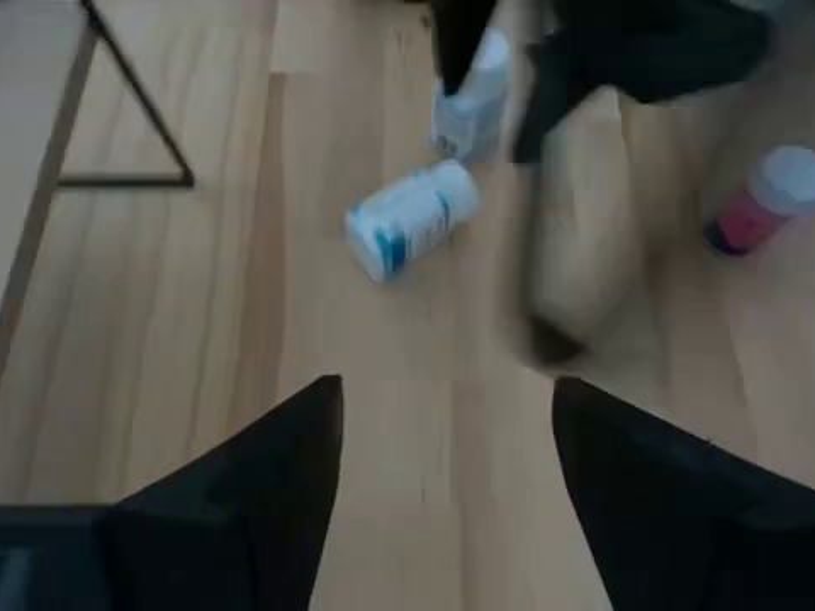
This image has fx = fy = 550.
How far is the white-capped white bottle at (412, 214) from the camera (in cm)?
34.4
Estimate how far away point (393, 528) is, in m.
0.32
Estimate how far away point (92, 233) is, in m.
0.39
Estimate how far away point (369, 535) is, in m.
0.31
